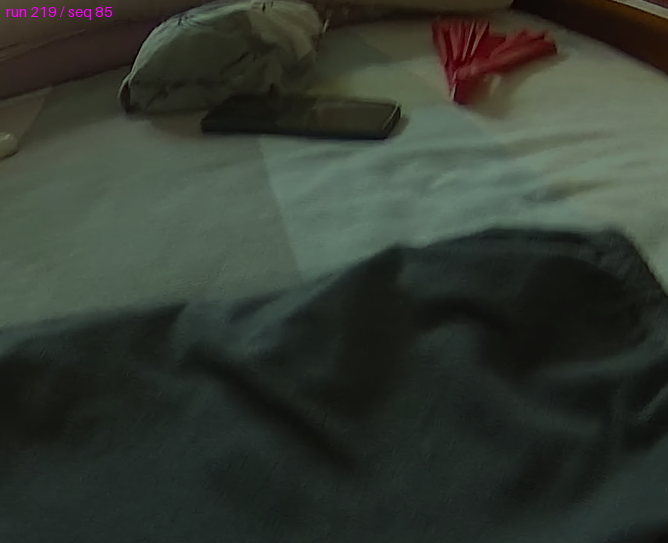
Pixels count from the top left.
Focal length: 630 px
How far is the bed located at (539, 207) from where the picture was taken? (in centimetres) Approximately 37.6 cm.
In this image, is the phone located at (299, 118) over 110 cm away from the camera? No.
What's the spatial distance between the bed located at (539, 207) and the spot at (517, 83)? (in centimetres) Roughly 27.2 cm in a straight line.
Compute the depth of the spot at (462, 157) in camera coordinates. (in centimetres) Close to 45.1 cm.
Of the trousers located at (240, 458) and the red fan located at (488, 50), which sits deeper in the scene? It would be the red fan.
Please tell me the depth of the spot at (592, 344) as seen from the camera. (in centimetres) The spot at (592, 344) sits about 24.0 cm away.
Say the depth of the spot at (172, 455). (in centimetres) About 22.3 cm from the camera.
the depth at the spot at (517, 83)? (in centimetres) Looks like 59.8 cm.
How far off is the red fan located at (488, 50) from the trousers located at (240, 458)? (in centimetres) Estimated: 57.0 cm.
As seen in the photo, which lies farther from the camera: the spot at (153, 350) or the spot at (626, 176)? Probably the spot at (626, 176).
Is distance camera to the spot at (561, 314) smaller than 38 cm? Yes.
